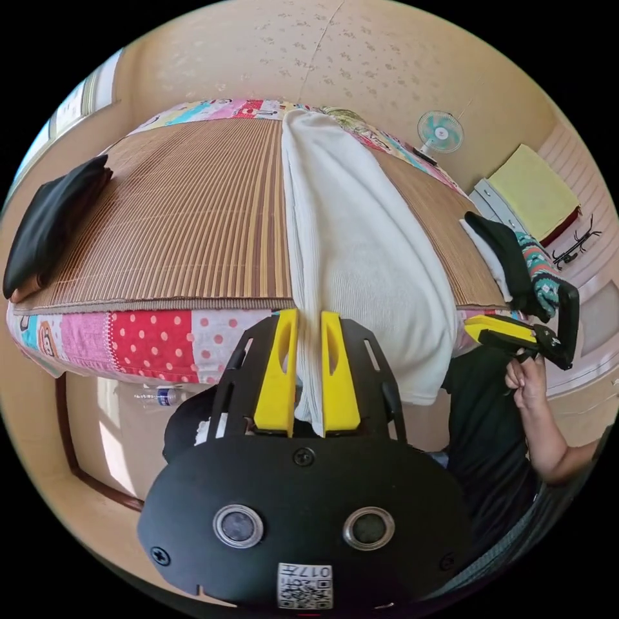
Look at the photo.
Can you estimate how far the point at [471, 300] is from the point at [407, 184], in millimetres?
469 mm.

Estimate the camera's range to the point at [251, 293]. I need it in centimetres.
18.4 cm.

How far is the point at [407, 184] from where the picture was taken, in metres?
0.497 m.

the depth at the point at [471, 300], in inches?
12.7 in.

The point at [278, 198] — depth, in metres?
0.263 m.

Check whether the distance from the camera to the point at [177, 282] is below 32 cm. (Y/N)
Y.

